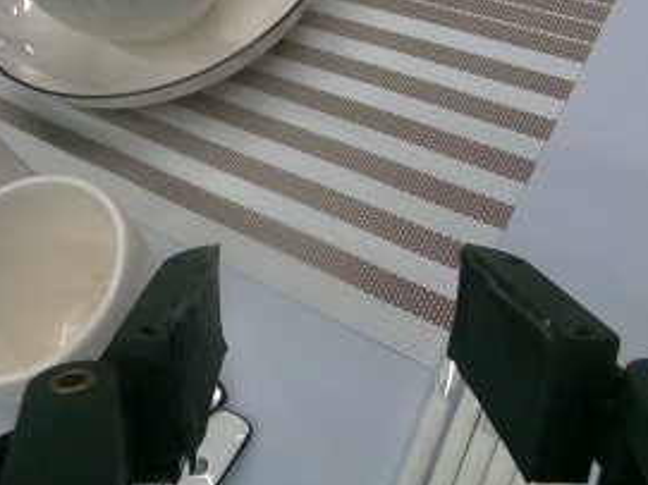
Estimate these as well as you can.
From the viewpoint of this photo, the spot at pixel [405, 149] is 221 mm away.
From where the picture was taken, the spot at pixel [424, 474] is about 162 mm away.
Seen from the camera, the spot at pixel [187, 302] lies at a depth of 79 mm.
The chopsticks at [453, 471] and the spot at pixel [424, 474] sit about 9 mm from each other.
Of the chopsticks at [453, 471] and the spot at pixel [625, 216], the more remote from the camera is the spot at pixel [625, 216].
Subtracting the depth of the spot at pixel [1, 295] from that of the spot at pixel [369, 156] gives 63 mm.
